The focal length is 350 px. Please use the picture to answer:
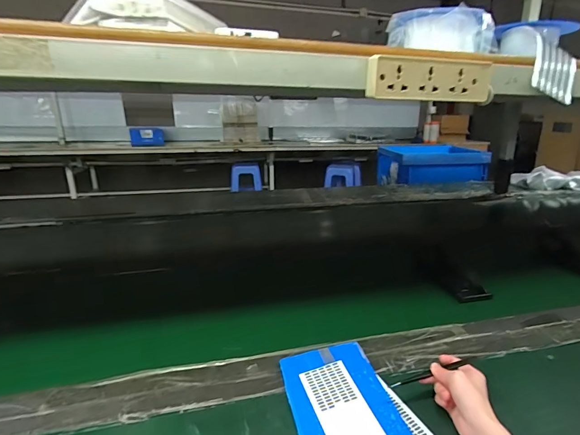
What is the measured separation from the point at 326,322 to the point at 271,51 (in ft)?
2.376

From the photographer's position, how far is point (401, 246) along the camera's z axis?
0.929m

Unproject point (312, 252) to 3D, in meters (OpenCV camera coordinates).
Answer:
(0.071, 0.105, 1.029)

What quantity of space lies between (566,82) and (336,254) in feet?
2.179

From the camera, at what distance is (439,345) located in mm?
554

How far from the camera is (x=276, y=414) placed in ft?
1.460

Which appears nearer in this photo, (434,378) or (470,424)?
(470,424)

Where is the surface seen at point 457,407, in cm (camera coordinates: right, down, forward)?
(20.0, 22.5, 39.5)

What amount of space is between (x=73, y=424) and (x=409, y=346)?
46.9cm

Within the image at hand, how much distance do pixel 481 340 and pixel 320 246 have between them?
0.534 m

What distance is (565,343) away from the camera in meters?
0.555

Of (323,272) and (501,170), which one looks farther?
(501,170)

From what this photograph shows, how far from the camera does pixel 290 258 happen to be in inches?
40.92

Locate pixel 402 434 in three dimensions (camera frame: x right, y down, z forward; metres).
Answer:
(0.137, 0.261, 0.408)

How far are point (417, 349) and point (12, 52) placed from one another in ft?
2.107

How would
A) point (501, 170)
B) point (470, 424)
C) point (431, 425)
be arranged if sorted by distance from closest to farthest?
point (470, 424) → point (431, 425) → point (501, 170)

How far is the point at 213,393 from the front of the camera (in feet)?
1.582

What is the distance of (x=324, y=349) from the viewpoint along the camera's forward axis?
1.776ft

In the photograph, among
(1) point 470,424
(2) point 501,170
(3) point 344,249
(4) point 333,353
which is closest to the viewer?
(1) point 470,424

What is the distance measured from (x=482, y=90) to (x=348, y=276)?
63.2 cm

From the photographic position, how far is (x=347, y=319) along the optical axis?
951 mm

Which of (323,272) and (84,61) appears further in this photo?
(323,272)

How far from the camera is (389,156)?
223.5cm
